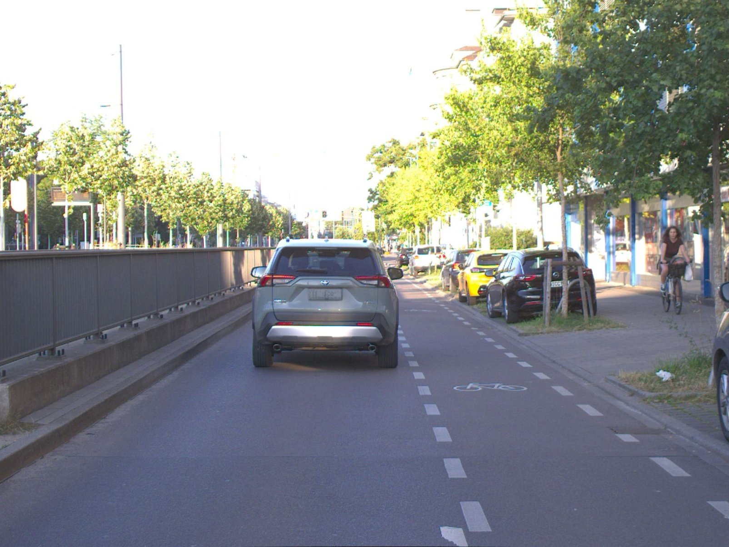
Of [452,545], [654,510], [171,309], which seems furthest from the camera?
[171,309]

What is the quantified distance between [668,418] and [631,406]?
135cm

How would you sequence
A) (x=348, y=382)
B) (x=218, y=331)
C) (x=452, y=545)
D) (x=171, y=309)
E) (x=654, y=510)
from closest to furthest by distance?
(x=452, y=545)
(x=654, y=510)
(x=348, y=382)
(x=171, y=309)
(x=218, y=331)

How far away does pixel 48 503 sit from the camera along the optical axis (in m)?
9.65

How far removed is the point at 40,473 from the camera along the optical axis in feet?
35.8

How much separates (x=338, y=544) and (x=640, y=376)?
9.85 meters

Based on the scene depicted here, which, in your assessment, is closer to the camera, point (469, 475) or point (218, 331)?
point (469, 475)

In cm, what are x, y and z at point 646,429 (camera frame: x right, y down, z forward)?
(247, 136, 1368)

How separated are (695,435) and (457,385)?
5.24 metres

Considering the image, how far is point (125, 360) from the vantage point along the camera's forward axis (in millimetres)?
17036

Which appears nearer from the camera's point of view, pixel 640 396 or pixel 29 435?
pixel 29 435

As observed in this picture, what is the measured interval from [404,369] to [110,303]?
13.3 feet

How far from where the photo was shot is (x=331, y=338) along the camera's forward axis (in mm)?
18700

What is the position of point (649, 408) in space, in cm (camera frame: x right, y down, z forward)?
(280, 131, 1531)

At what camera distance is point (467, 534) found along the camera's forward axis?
8626 mm

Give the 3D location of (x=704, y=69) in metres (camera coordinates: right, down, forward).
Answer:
(3.39, -2.02, 15.55)

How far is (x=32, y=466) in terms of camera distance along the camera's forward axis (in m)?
10.8

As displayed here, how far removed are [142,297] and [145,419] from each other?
5.33 m

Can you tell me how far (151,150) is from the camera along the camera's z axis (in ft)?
237

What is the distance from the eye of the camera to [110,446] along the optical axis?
12426 mm

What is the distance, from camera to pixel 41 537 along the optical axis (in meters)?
8.47

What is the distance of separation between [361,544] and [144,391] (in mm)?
7834

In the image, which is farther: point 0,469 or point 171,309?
point 171,309
